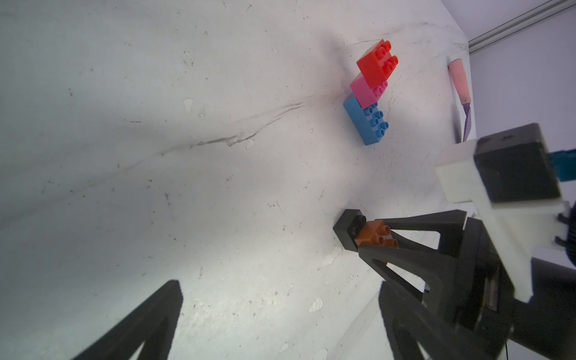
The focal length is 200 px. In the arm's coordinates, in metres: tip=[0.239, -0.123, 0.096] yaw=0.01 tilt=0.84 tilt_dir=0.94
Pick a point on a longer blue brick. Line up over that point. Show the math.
Longer blue brick: at (367, 123)
Spot straight below the gripper: (228, 261)
Error right in the image: about 0.161 m
Error up in the image: about 0.137 m
Image right, in the arm's axes = (cos(yaw), sin(yaw)) = (cos(0.01), sin(0.01)) = (1.000, 0.010)
Image up, in the arm's axes = (-sin(yaw), cos(yaw)) = (-0.010, 1.000)
Move = error right * image right + error up * image up = 0.161 * (1.000, 0.010) + 0.137 * (-0.010, 1.000) = (0.160, 0.139) m
Target = tip + move = (0.239, -0.123) + (0.160, 0.139) = (0.399, 0.016) m
Length of the move = sqrt(0.160^2 + 0.139^2) = 0.212 m
Already lined up (within 0.02 m)? 0.212 >= 0.02, so no
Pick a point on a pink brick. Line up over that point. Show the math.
Pink brick: at (364, 93)
Spot straight below the gripper: (228, 261)
Error right in the image: about 0.137 m
Error up in the image: about 0.161 m
Image right, in the arm's axes = (cos(yaw), sin(yaw)) = (cos(0.01), sin(0.01)) = (1.000, 0.010)
Image up, in the arm's axes = (-sin(yaw), cos(yaw)) = (-0.010, 1.000)
Move = error right * image right + error up * image up = 0.137 * (1.000, 0.010) + 0.161 * (-0.010, 1.000) = (0.135, 0.162) m
Target = tip + move = (0.239, -0.123) + (0.135, 0.162) = (0.374, 0.039) m
Length of the move = sqrt(0.135^2 + 0.162^2) = 0.211 m
Already lined up (within 0.02 m)? 0.211 >= 0.02, so no
